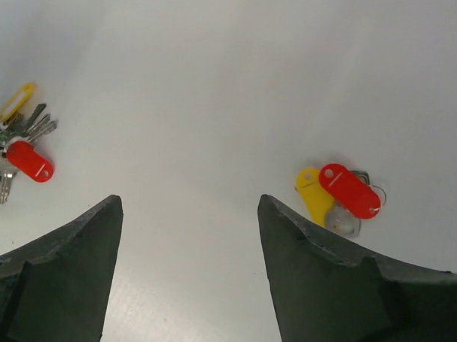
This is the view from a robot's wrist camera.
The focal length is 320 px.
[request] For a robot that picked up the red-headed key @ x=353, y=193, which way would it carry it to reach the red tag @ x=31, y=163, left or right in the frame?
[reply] left
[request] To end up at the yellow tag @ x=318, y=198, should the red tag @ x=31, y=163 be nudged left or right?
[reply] right
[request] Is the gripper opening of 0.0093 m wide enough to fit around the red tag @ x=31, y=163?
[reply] no
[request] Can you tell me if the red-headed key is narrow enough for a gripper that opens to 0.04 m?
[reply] yes
